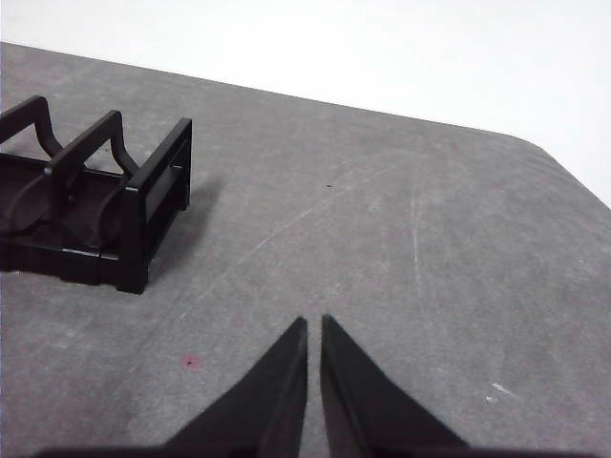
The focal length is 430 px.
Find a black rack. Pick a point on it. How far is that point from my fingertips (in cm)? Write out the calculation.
Where the fingertips would meet: at (316, 331), depth ≈ 12.3 cm
Black rack: at (77, 223), depth ≈ 27.2 cm
Forward = object depth - fingertip depth = 27.2 - 12.3 = 14.9 cm
Right of the fingertips ≈ -14.9 cm
Down from the fingertips ≈ -3.2 cm
Total distance = √(forward² + right² + down²) = √(14.9² + (-14.9)² + (-3.2)²) = 21.3 cm
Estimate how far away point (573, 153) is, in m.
0.734
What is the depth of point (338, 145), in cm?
56.1
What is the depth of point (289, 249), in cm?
35.2
